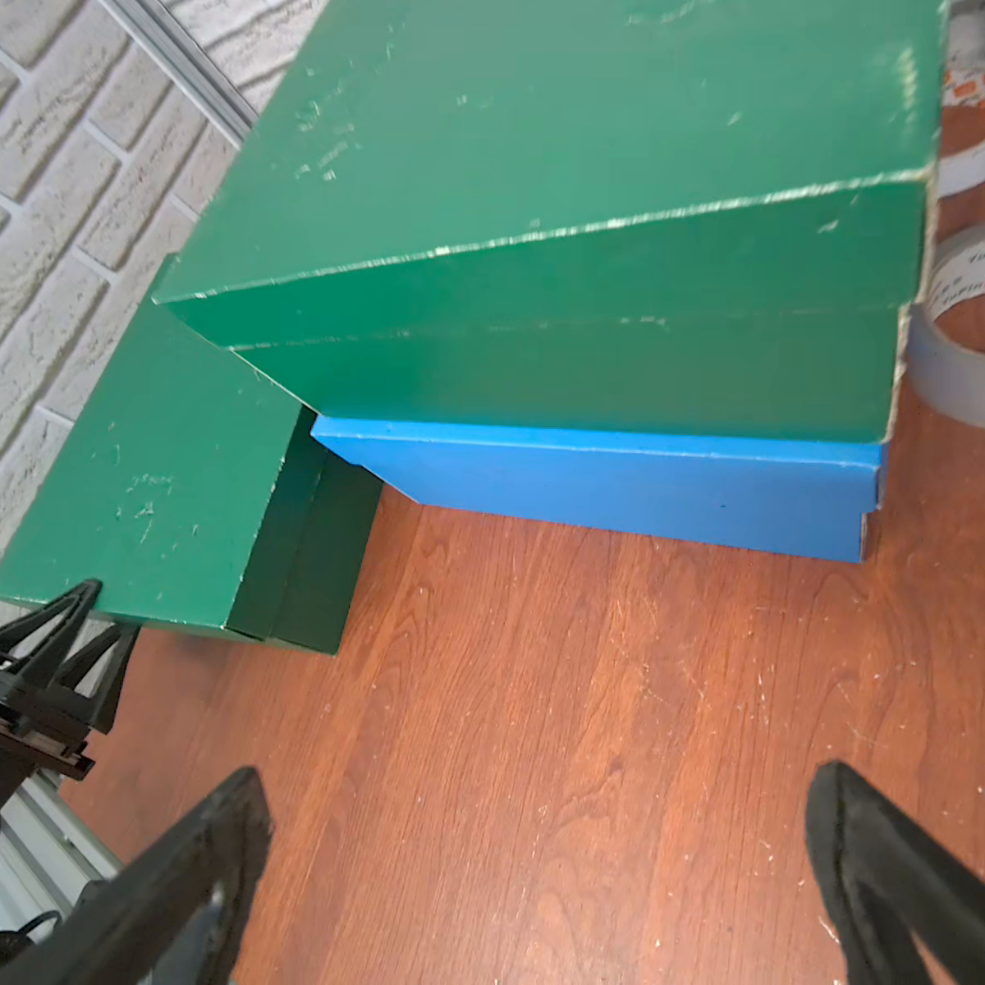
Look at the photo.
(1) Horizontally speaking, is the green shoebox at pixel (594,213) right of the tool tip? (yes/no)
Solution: Yes.
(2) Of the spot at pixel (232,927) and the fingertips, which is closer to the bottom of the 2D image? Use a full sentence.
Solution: The spot at pixel (232,927) is closer to the bottom edge than the fingertips.
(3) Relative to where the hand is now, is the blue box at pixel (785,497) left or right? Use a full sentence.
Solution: With respect to the fingers, the blue box is located on the right.
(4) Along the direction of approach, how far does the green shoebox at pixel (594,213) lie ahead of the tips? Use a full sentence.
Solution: The forward offset of the green shoebox at pixel (594,213) from the gripper's fingertips along the approach axis is 0.114 metres.
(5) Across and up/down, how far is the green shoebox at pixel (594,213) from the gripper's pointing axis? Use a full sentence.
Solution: The in-plane displacement from the gripper axis to the green shoebox at pixel (594,213) amounts to 0.012 metres to the right and 0.082 metres up.
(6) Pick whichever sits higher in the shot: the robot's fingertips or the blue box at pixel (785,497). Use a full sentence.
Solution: In the shot, the blue box at pixel (785,497) appears higher than the robot's fingertips.
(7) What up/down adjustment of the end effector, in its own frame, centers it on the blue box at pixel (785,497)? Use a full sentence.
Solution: The up/down offset of the blue box at pixel (785,497) from the tool axis, in the gripper's own frame, is 0.032 metres down.
